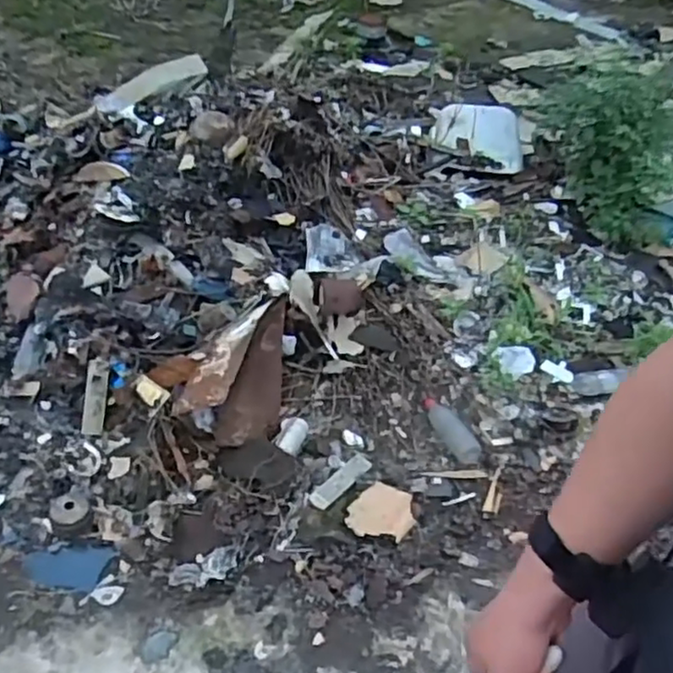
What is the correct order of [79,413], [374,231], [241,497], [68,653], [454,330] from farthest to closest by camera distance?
[374,231] > [454,330] > [79,413] > [241,497] > [68,653]

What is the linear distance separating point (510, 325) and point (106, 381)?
1.264m

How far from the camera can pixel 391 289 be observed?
7.578 feet

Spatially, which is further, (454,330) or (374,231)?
(374,231)

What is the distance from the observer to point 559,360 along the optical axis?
2.080m

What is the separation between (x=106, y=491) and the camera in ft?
5.412

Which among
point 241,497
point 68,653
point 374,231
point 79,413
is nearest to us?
point 68,653

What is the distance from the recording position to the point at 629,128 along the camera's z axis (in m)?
2.566

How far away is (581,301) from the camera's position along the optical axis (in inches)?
90.32

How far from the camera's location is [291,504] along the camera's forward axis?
5.449 feet

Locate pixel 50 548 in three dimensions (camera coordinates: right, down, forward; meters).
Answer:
(-0.679, 0.502, 1.570)

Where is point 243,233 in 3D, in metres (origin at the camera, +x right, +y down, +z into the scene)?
(-0.313, -0.347, 2.237)

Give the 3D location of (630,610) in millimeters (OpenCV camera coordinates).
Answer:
(232, 216, 523)

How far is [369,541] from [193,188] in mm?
1354

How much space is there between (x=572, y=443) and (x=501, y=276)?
74.1 cm

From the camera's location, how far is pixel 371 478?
173.3 cm

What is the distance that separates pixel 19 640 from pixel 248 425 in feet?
2.360

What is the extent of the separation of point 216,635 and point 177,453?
459mm

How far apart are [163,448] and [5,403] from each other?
53.0 cm

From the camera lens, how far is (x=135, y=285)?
2024 millimetres

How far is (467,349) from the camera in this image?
6.947 feet

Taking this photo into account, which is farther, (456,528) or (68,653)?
(456,528)

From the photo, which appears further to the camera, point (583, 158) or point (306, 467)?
point (583, 158)
